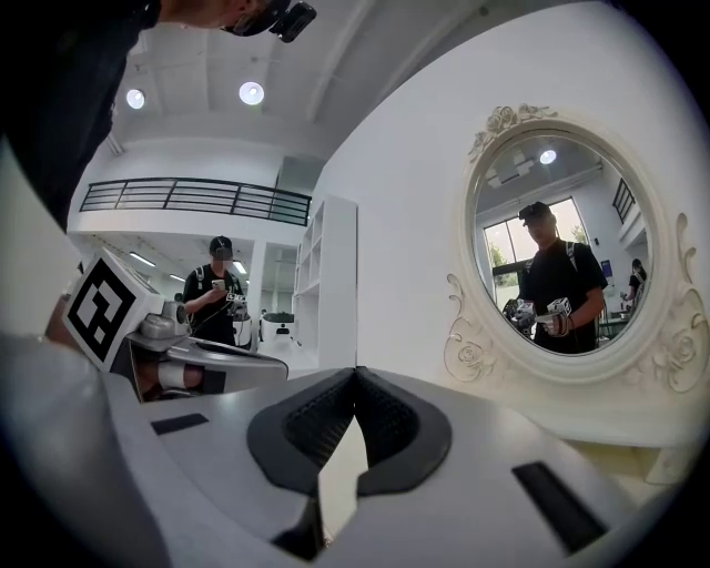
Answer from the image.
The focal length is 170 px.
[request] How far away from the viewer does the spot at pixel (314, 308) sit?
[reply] 1.53 meters
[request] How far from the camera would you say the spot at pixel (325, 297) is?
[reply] 0.95 meters
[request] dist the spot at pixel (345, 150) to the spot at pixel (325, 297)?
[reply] 1.77 meters
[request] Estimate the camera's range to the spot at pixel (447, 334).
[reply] 0.44 meters
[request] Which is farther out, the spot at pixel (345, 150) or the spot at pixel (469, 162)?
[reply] the spot at pixel (345, 150)
